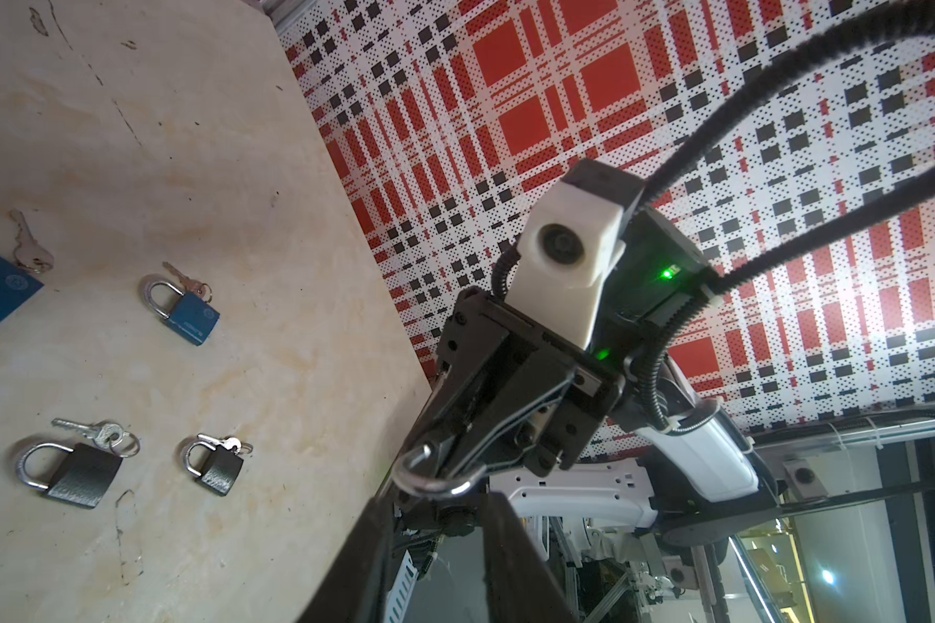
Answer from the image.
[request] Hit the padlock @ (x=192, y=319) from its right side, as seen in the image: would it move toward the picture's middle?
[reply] no
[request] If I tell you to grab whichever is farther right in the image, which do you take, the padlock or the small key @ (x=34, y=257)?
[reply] the padlock
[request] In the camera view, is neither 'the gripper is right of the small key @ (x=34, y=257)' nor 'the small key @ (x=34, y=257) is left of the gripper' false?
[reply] yes
